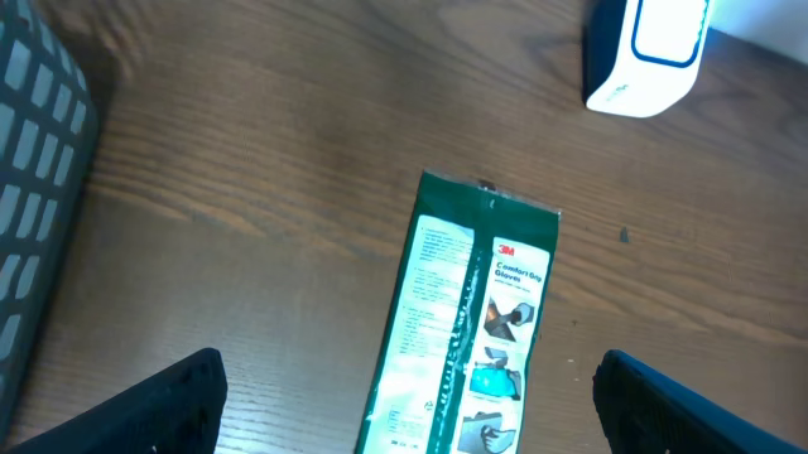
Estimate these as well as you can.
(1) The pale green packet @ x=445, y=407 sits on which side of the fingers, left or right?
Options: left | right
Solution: right
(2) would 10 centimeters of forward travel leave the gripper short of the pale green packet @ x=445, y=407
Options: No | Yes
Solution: Yes
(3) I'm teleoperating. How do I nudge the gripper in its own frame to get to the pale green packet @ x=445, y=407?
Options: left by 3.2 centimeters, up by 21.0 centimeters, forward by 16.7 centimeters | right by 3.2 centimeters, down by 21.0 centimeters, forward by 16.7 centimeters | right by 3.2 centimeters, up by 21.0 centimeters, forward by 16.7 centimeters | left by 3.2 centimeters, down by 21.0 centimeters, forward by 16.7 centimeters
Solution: right by 3.2 centimeters, down by 21.0 centimeters, forward by 16.7 centimeters
